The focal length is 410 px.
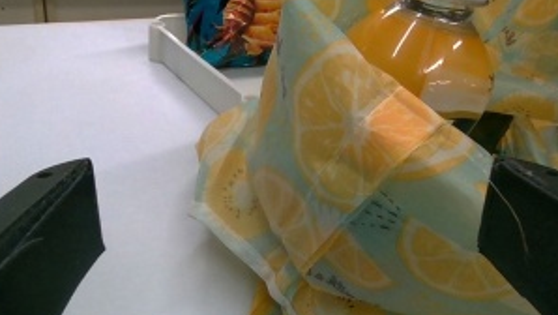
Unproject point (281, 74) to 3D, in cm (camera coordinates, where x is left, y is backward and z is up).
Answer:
(-0.1, -14.4, 3.0)

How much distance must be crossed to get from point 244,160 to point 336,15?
3.21 inches

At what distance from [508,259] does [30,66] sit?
1.264ft

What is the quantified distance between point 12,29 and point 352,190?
0.428m

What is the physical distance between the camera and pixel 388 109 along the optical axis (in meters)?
0.124

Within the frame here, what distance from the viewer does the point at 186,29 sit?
41.6 centimetres

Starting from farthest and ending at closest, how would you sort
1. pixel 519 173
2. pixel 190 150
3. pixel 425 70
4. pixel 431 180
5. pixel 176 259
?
pixel 190 150, pixel 176 259, pixel 425 70, pixel 431 180, pixel 519 173

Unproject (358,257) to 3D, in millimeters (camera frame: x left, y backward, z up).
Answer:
(-25, -134, -32)

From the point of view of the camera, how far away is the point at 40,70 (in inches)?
13.41

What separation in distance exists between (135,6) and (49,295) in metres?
1.385

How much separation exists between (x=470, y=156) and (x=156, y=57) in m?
0.334

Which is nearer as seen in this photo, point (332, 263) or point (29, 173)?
point (332, 263)

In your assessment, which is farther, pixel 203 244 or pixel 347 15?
pixel 203 244

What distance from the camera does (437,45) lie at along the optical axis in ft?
0.466

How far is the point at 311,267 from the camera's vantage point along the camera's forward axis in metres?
0.145

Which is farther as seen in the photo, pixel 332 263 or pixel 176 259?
pixel 176 259

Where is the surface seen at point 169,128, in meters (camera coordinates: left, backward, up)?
(0.084, -0.307, 0.022)

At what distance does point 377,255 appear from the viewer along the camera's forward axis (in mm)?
130

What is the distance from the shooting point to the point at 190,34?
38.6 centimetres

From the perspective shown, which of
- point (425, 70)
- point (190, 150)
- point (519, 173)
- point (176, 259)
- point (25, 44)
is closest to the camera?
point (519, 173)

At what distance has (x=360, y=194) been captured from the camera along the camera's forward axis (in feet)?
0.408

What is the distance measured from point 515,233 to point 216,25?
34.0 cm

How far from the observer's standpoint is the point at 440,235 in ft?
0.398
